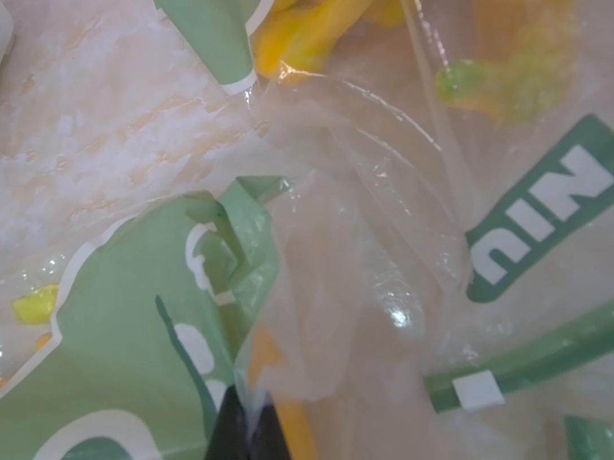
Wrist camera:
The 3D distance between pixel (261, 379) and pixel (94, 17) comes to 28 cm.
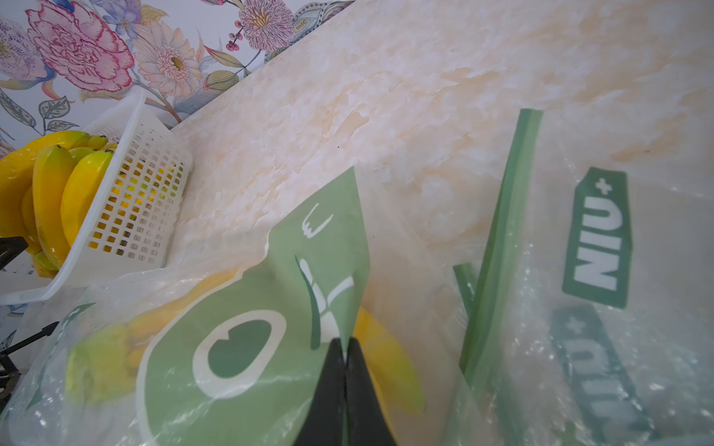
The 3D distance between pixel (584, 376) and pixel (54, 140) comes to 60 cm.
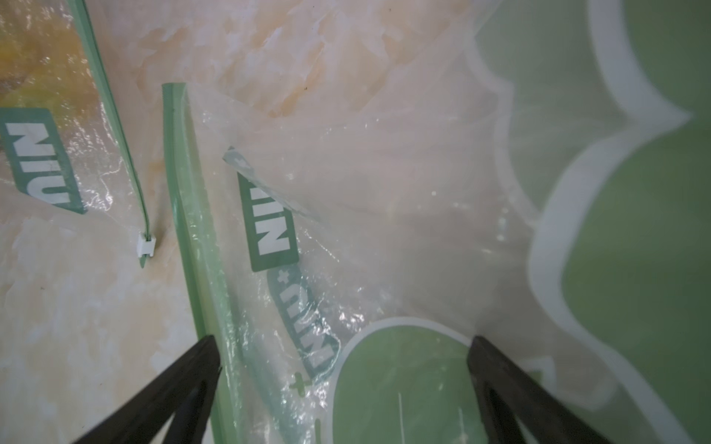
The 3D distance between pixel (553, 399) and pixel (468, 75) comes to 14 cm.
